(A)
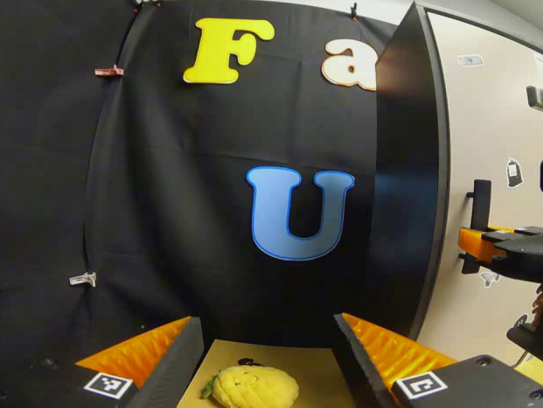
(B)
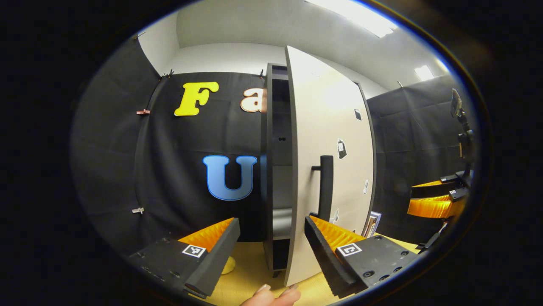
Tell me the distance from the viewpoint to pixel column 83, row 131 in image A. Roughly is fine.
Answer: 27 inches
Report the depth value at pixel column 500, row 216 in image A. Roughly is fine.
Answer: 13 inches
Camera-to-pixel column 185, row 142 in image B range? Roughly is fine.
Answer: 29 inches
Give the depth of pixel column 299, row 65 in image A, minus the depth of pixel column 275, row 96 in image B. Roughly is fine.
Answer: 10 inches
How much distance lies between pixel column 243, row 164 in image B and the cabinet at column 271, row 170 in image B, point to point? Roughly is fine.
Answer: 20 inches
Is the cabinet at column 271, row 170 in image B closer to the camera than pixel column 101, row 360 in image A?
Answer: no
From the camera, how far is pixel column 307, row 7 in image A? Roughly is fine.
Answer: 34 inches
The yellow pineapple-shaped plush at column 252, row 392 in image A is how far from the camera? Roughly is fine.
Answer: 19 inches
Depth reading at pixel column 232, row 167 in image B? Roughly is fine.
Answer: 31 inches
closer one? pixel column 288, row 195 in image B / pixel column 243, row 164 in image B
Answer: pixel column 288, row 195 in image B
